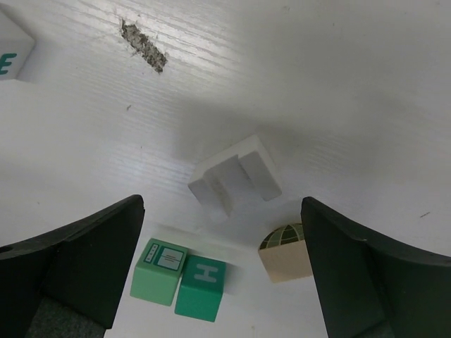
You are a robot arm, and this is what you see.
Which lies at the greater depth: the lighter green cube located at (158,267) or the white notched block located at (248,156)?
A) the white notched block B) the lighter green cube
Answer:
B) the lighter green cube
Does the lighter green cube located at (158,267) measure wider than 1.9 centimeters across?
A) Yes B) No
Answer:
A) Yes
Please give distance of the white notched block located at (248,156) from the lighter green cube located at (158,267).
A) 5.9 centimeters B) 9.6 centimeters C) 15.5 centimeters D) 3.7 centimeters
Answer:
B) 9.6 centimeters
